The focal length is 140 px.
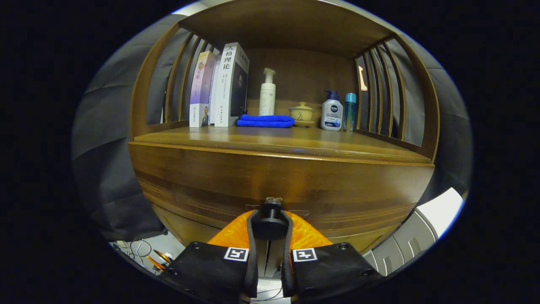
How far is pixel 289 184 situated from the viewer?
13.3 cm

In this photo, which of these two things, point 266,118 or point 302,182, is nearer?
point 302,182

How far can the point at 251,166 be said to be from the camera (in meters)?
0.130

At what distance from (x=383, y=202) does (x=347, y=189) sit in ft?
0.244

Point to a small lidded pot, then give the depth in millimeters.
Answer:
(302, 114), 355 millimeters

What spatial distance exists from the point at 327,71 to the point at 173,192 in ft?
1.925

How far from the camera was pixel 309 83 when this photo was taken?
407 mm

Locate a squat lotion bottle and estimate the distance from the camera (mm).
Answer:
[332, 112], 348 mm

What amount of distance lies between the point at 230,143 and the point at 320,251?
0.131 metres

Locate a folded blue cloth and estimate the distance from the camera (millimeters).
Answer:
[265, 121], 306 millimeters

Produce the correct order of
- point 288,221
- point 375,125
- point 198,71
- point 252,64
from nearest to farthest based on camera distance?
point 288,221
point 198,71
point 375,125
point 252,64

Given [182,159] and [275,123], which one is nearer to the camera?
[182,159]

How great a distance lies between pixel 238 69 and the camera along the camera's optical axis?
283mm

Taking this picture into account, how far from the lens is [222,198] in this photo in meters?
0.146

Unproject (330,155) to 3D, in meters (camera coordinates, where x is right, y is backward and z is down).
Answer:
(0.055, -0.127, -0.002)

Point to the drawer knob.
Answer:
(270, 215)

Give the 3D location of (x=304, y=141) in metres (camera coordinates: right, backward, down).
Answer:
(0.038, -0.165, -0.023)

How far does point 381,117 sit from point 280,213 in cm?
37.4

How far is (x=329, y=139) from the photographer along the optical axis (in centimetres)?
19.8

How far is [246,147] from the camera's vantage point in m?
0.131

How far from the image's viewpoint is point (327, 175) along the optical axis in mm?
126

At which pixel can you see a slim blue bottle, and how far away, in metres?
(349, 111), 0.347 metres

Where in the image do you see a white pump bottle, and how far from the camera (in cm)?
(267, 93), 33.5 cm
